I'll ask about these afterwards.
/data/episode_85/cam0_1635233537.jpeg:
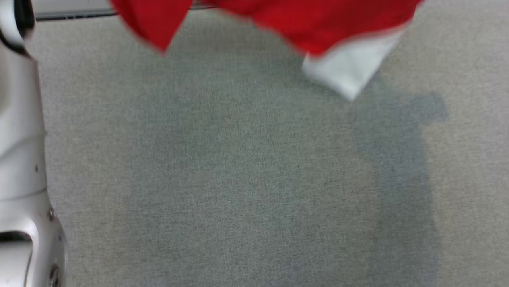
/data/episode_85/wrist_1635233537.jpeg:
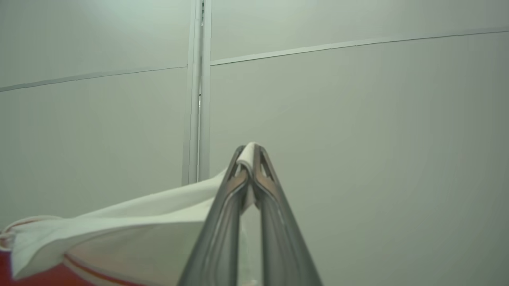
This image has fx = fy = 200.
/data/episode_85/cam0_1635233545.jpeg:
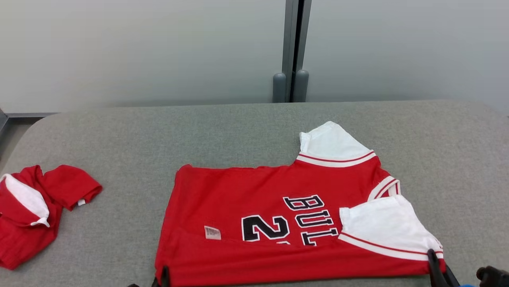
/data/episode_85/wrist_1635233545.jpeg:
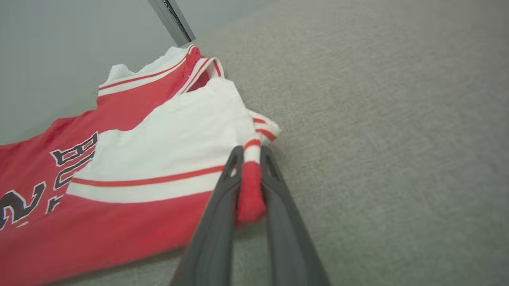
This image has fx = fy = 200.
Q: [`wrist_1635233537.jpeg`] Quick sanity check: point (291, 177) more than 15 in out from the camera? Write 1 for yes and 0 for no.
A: 1
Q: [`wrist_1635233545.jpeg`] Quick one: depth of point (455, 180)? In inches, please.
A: 3.6 in.
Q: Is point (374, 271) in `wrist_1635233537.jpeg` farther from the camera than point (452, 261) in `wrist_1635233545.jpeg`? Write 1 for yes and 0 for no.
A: 1
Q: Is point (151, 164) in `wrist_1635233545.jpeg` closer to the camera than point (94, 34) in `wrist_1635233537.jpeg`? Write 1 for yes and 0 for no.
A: 1
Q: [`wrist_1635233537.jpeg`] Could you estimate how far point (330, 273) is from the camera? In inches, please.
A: 17.7 in.
